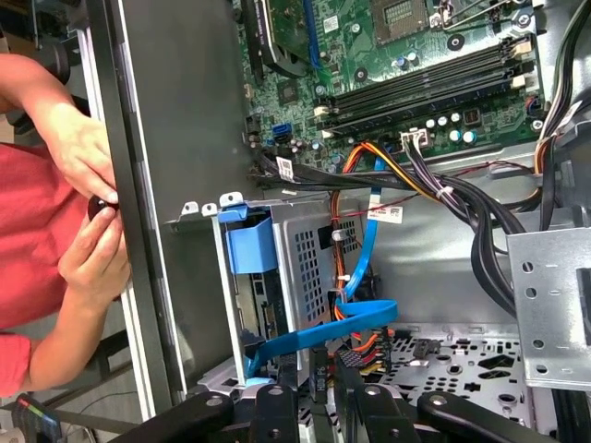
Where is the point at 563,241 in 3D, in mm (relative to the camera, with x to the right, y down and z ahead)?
(99, 6, 133)

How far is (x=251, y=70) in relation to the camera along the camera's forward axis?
360 mm

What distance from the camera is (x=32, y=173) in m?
0.648

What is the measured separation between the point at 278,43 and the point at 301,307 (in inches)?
7.73

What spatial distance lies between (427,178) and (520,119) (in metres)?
0.087

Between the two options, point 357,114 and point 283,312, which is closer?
point 283,312

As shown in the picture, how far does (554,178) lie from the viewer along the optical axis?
19.7cm

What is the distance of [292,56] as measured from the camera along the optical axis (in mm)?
298

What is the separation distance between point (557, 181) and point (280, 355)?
0.176 meters

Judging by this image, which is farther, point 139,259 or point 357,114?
point 357,114

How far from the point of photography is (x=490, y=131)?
266 millimetres

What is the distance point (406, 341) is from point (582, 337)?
18.9 cm

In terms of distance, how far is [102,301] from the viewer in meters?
0.531

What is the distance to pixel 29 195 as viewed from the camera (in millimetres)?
636

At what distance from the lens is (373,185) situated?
0.858ft

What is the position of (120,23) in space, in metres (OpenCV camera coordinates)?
(-0.111, -0.130, 0.232)

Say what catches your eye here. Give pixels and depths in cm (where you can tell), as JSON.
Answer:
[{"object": "blue flat cable", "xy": [323, 332]}, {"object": "disk", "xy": [250, 245], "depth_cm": 21.1}]

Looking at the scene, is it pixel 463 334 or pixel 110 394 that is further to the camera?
pixel 110 394
